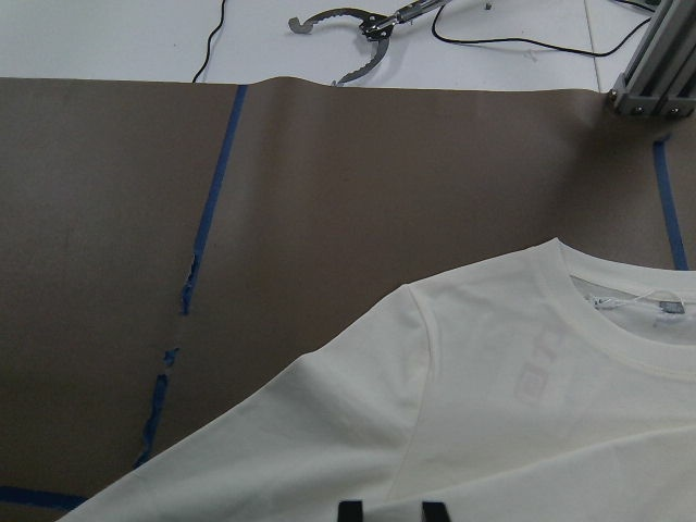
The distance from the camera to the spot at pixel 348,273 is 41.7 cm.
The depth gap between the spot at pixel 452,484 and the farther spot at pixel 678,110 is 11.8 cm.
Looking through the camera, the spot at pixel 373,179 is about 46.0 cm away.
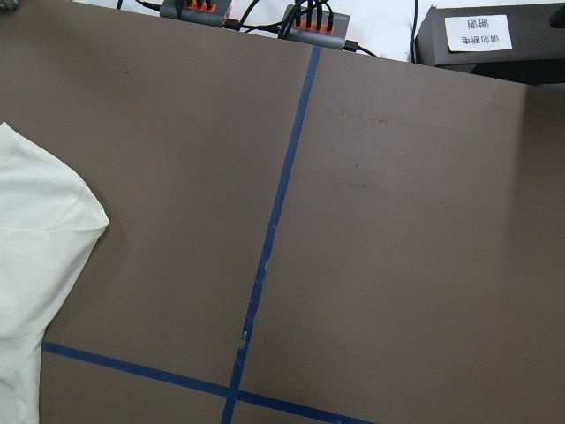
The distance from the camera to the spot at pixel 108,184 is 46.5 cm.
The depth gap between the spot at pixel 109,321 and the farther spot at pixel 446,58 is 8.2 cm.
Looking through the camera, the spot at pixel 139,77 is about 48.7 cm away.
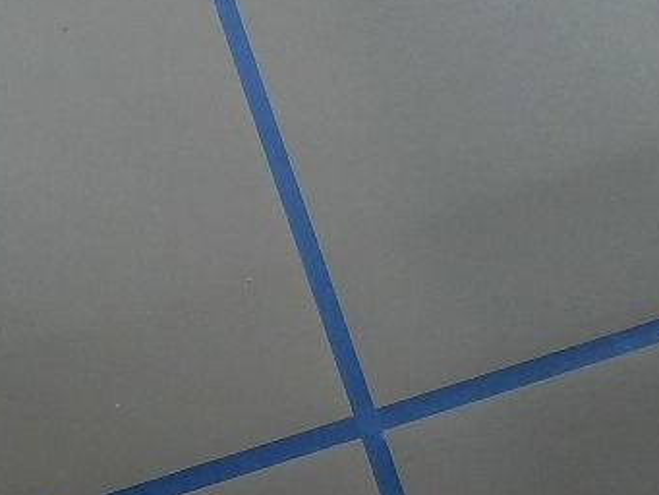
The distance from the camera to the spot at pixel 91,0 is 44.6 cm.
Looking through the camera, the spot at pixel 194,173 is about 42.7 cm away.
